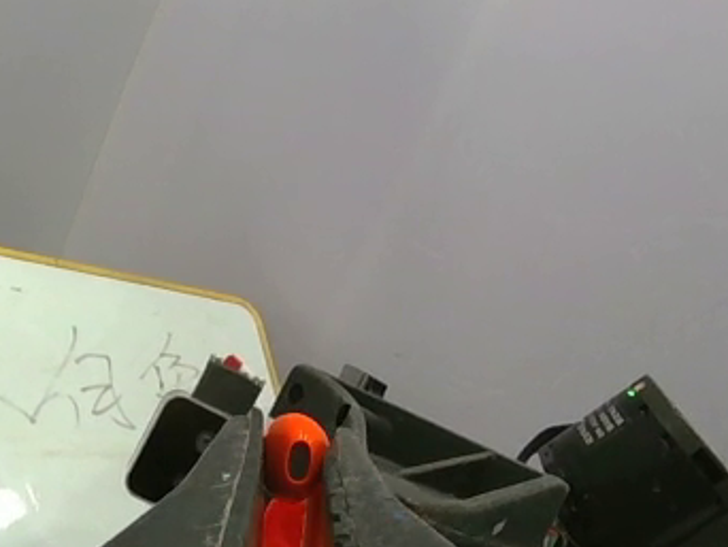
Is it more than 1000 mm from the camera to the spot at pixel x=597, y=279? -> No
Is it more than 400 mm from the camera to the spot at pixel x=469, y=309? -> Yes
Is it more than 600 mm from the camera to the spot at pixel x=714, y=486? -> No
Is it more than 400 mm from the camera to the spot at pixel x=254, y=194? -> Yes
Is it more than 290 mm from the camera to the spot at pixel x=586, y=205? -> Yes
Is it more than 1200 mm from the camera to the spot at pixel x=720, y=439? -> No
